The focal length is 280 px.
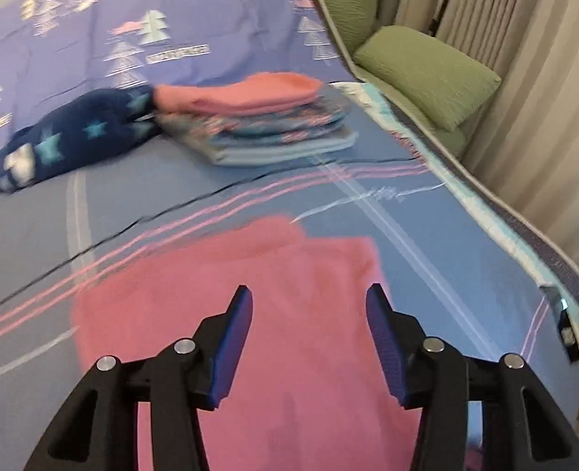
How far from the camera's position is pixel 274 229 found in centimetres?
25.8

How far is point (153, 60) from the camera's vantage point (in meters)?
0.561

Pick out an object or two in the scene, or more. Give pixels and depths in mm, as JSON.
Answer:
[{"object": "blue striped bed cover", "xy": [430, 234], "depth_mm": 323}, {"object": "pink garment", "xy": [269, 335], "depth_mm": 195}, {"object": "navy star-print garment", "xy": [76, 137], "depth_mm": 283}]

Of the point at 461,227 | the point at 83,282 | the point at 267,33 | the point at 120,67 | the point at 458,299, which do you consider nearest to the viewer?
the point at 83,282

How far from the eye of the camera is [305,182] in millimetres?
322

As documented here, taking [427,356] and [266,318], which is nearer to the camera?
[427,356]

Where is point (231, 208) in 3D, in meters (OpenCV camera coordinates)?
(-0.058, -0.026, 0.278)

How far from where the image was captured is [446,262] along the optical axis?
0.964ft

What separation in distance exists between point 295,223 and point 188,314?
13.2 cm

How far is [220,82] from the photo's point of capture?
61.8cm

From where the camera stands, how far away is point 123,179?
0.290 m

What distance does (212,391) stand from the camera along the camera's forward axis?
0.210 ft

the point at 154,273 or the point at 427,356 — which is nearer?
the point at 427,356

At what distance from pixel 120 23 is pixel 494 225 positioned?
1.057 metres

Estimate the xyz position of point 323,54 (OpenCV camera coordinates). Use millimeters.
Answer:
(98, -577, 772)

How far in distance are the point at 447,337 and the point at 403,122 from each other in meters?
0.566

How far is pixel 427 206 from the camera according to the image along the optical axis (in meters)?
0.375

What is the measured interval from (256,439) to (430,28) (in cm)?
138.4
